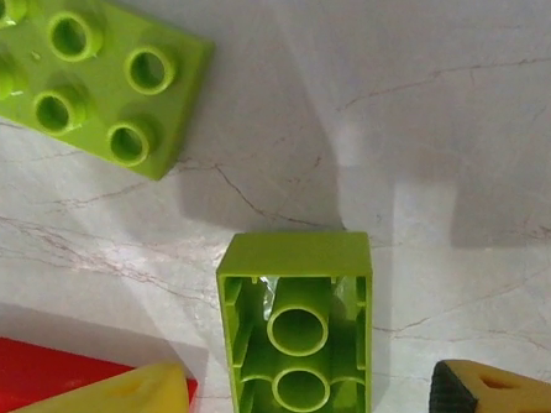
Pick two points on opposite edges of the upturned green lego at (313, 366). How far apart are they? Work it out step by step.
Real size ≈ 3.1 cm
Endpoints: (229, 366), (371, 366)
Size in the image = 371 − 229 = 142 px
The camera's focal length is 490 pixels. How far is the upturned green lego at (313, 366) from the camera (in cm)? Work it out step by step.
Depth = focal length × real size ÷ size in the image = 490 × 3.1 ÷ 142 = 10.7 cm
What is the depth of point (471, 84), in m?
0.103
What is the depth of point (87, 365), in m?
0.136
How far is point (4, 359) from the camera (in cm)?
13.2
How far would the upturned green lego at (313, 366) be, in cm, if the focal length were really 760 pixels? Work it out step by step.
Depth = focal length × real size ÷ size in the image = 760 × 3.1 ÷ 142 = 16.6 cm
